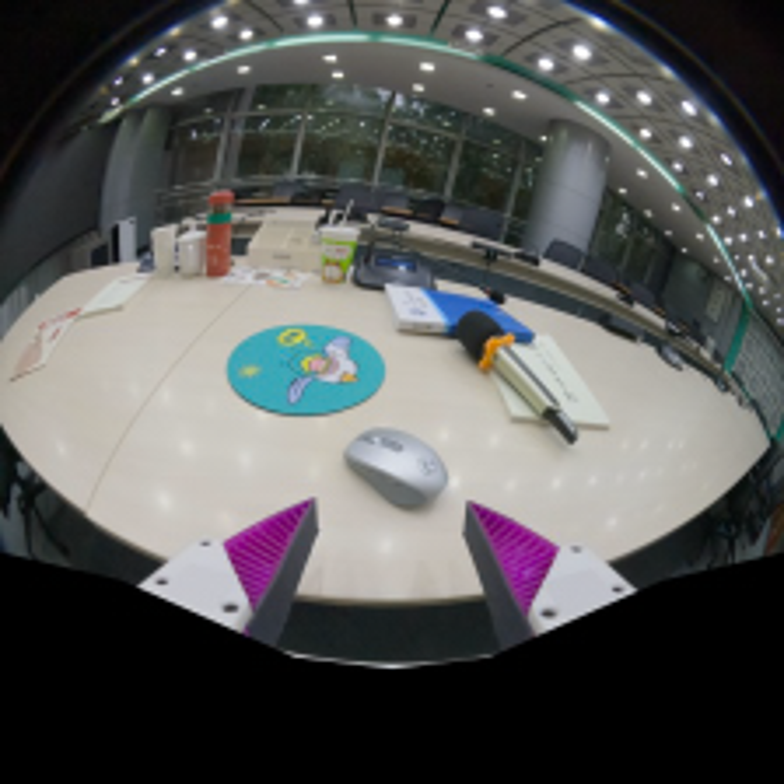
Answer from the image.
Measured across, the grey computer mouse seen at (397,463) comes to 6.1 cm.
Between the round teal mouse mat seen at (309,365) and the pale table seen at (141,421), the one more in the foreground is the pale table.
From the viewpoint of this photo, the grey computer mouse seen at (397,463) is 26.1 cm away.
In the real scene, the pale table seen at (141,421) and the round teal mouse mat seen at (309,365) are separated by 23.7 cm, point to point.
